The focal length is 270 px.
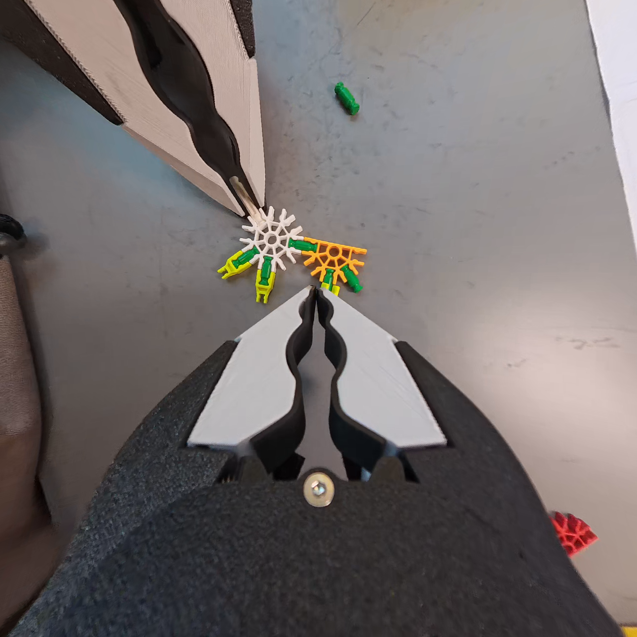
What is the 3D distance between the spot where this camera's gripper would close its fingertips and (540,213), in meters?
0.140

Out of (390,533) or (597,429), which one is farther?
(597,429)

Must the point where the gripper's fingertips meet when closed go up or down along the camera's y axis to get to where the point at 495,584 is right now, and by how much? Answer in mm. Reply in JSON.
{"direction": "down", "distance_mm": 55}

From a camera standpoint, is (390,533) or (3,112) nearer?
(390,533)

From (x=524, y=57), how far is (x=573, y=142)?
0.057 m

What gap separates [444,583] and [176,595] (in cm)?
4.0

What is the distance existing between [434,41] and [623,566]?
33.8 cm

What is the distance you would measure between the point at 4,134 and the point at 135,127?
13.4 centimetres

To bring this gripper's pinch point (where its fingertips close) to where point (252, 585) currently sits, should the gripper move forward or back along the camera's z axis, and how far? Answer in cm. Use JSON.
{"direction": "back", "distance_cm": 11.2}

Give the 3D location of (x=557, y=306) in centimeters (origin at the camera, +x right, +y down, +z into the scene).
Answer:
(14.4, -0.7, 16.0)

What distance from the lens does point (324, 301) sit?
4.81 inches

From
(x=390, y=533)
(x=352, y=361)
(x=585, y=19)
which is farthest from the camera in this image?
(x=585, y=19)

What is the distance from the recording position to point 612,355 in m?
0.160

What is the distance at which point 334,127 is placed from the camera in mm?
161

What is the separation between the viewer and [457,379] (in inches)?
6.48

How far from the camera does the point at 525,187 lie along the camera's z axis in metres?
0.158

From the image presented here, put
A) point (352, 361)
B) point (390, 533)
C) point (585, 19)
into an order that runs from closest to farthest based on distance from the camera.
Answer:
1. point (390, 533)
2. point (352, 361)
3. point (585, 19)

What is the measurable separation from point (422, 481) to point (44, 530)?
26.5 centimetres

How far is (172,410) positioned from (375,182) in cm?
15.7

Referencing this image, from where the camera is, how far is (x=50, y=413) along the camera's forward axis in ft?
0.571

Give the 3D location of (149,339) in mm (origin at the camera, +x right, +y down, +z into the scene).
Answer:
(-108, 14, 170)

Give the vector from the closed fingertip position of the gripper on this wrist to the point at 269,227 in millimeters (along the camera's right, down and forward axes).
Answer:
(-29, -40, 7)

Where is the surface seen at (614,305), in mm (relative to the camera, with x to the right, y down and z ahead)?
(176, -8, 159)

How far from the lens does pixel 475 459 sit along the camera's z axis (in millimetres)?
61

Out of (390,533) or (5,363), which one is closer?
(390,533)

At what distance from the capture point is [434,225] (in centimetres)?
16.1

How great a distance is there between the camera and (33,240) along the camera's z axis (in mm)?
170
